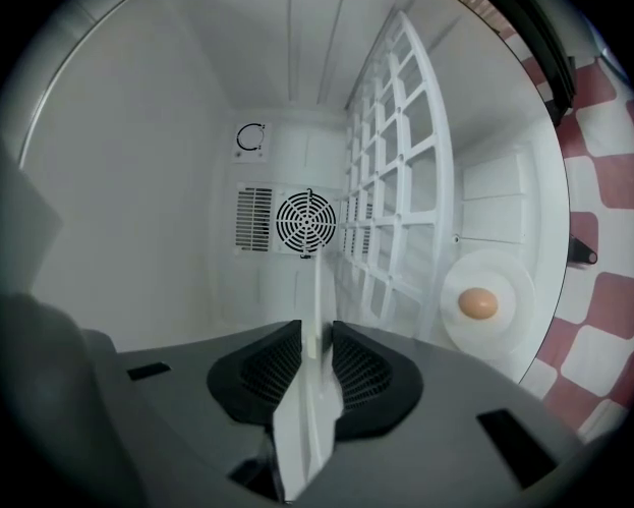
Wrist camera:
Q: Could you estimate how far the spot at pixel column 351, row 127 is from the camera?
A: ~0.170 m
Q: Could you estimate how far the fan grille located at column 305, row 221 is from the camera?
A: ~0.192 m
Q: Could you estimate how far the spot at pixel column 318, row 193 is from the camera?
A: ~0.192 m
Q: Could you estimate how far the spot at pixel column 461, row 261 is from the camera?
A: ~0.190 m
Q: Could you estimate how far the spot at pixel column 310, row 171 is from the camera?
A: ~0.191 m
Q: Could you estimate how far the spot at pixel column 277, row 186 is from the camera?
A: ~0.189 m
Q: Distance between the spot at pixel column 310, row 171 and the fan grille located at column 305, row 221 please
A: ~0.069 m
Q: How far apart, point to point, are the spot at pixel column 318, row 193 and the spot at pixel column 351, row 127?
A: ~0.104 m
